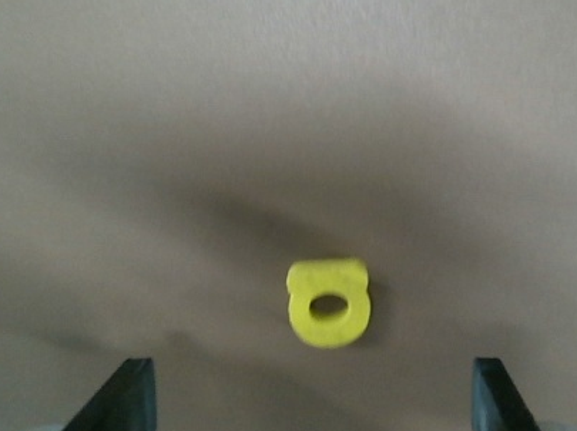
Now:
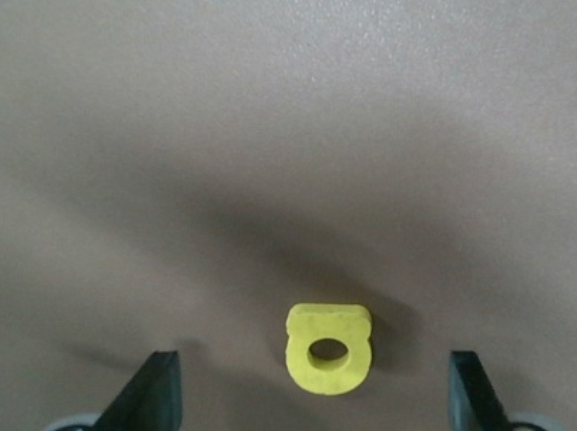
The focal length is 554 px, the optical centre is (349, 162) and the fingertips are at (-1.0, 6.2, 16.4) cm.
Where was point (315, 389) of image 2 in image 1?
[319, 342]
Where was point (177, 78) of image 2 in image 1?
[159, 56]
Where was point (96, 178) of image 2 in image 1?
[87, 160]
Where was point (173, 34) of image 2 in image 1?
[150, 12]
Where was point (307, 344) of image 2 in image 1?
[308, 301]
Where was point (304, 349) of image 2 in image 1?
[305, 305]
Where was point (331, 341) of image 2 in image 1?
[331, 296]
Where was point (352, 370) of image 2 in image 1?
[353, 321]
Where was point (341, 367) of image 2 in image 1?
[342, 319]
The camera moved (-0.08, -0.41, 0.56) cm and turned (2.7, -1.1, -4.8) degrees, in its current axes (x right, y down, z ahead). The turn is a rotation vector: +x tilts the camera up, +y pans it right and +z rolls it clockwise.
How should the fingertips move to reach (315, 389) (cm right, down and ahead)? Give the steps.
In image 1: (319, 342)
Lens distortion: small
Without the rotation = (319, 342) rotated by (-2.7, 1.1, 4.8) degrees = (313, 368)
Parallax in y = 368 - 389 = -21 px
Pixels from centre = 368 - 162 = 206 px
Depth = (focal length * move down - pixels from centre * move ahead) / parallax = (554 * (-0.41) - 206 * 0.56) / (-21) = (-227.14 - 115.36) / (-21) = -342.5 / (-21) = 16.3 cm
Right of the camera = (x - centre x) * depth / focal length = (315 - 349) * 16.3 / 554 = -1.0 cm
Down from the camera = (y - centre y) * depth / focal length = (389 - 162) * 16.3 / 554 = 6.7 cm
From the fingertips = (right, down, depth) - fingertips = (-1.0, 6.7, 16.3) - (-1.0, 6.2, 16.4) = (0.0, 0.5, -0.1) cm
Between the fingers? yes
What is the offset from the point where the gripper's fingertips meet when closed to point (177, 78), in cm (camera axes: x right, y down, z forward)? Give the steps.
In image 1: (159, 56)
Lens distortion: small, but the parallax is too slight for a reliable depth
Depth by eye ~ 15.4 cm
Right of the camera = (x - centre x) * depth / focal length = (177 - 349) * 15.4 / 554 = -4.8 cm
Down from the camera = (y - centre y) * depth / focal length = (78 - 162) * 15.4 / 554 = -2.3 cm
From the fingertips = (right, down, depth) - fingertips = (-4.8, -2.3, 15.4) - (-1.0, 6.2, 16.4) = (-3.8, -8.5, -1.0) cm
Between the fingers? no
